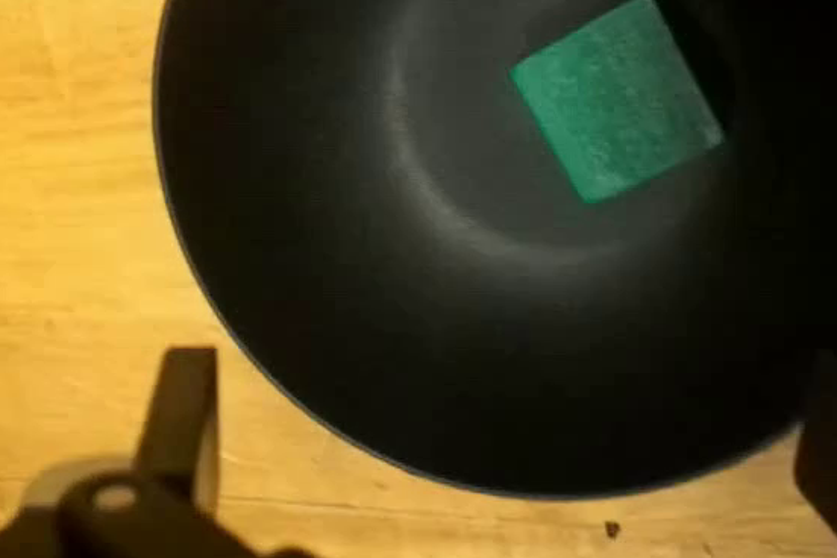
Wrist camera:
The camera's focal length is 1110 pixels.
What does the green block near x=620, y=100 measure across?
(A) 9cm
(B) 4cm
Answer: (B)
Can you tell how far the black bowl near x=510, y=384 is from the camera?
(A) 56cm
(B) 30cm
Answer: (B)
Estimate how far from the lens the green block near x=620, y=100 is.
(A) 28cm
(B) 45cm
(C) 118cm
(D) 73cm
Answer: (A)
